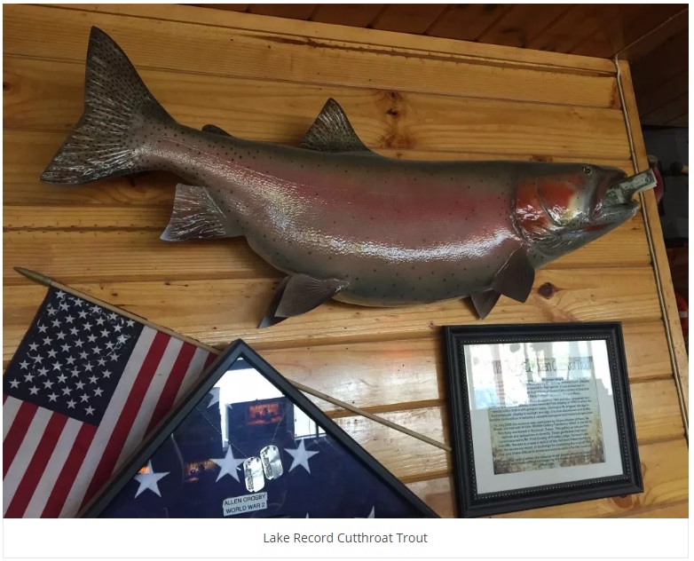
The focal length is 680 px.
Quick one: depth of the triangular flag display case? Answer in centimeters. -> It's about 96.0 cm away.
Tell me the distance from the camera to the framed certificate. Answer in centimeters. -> Roughly 119.7 cm from the viewpoint.
